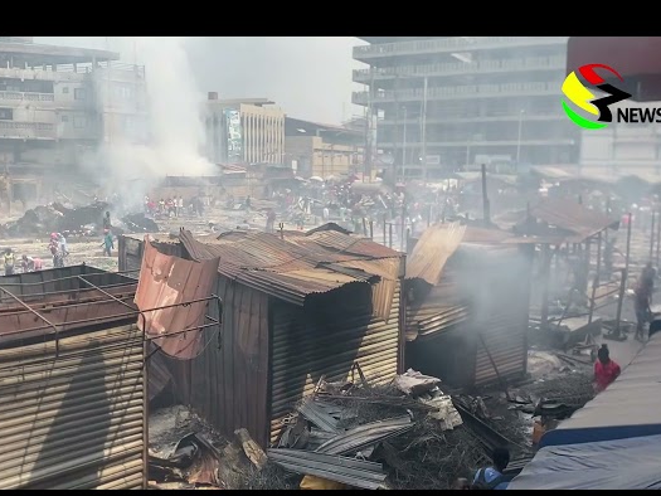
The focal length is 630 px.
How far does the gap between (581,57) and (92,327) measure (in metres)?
8.13

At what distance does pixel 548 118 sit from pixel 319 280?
4003cm

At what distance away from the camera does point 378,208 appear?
100ft

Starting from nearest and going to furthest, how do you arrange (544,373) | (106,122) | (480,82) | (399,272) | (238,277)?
(238,277)
(399,272)
(544,373)
(106,122)
(480,82)

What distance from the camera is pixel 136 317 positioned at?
6.09 meters

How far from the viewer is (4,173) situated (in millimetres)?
29614

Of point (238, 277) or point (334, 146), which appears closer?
point (238, 277)

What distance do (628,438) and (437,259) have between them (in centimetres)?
559

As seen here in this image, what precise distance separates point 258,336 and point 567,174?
3224 cm

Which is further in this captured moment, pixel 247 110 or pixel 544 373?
pixel 247 110

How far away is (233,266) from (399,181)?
3310cm

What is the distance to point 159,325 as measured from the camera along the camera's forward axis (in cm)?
626

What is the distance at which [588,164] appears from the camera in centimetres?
3839

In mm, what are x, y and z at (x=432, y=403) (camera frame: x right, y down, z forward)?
(1226, 1872, 7574)

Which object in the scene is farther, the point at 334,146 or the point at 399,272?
the point at 334,146

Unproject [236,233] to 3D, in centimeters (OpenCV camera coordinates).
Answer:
(-153, -23, 1014)

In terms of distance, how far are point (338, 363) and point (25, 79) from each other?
31.9 m

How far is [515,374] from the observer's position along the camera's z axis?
11.4 meters

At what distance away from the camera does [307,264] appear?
8.81 meters

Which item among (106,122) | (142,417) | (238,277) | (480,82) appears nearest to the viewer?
(142,417)

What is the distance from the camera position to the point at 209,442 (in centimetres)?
777

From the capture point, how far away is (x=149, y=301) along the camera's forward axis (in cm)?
643

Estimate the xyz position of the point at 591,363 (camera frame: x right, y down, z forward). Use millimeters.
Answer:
(4905, 2173, 11989)
